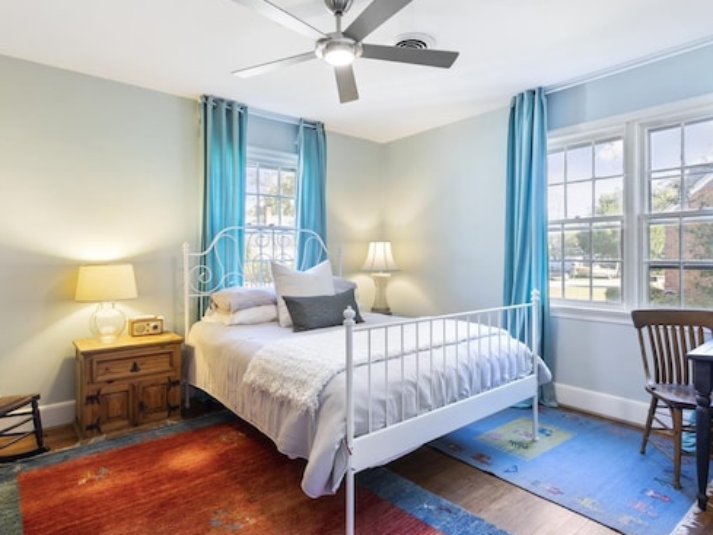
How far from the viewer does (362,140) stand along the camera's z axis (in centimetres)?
488

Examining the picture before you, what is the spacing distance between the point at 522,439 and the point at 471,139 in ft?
8.80

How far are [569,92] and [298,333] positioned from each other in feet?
9.41

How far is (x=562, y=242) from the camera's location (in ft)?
12.0

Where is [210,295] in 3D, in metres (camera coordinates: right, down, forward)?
(-1.23, 0.23, 3.59)

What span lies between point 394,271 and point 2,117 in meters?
3.73

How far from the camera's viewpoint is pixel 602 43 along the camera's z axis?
2798mm

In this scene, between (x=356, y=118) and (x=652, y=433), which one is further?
(x=356, y=118)

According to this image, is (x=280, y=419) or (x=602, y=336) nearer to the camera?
(x=280, y=419)

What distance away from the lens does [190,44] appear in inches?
107

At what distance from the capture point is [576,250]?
3567 millimetres

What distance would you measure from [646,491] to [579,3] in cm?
262

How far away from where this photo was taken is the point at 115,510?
2.09 meters

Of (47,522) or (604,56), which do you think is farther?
(604,56)

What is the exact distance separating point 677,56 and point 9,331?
194 inches

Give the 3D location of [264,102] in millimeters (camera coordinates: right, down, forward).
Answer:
(-825, -1475, 3806)

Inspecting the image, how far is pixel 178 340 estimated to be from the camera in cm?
315

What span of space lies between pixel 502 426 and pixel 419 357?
1.33 metres

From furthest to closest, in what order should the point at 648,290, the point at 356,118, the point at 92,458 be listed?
the point at 356,118
the point at 648,290
the point at 92,458

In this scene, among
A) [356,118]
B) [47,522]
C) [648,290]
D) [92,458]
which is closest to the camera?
[47,522]

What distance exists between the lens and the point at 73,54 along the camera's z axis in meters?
2.81

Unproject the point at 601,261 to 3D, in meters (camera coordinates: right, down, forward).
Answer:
(1.91, -0.05, 3.43)

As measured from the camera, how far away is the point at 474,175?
4.15 metres
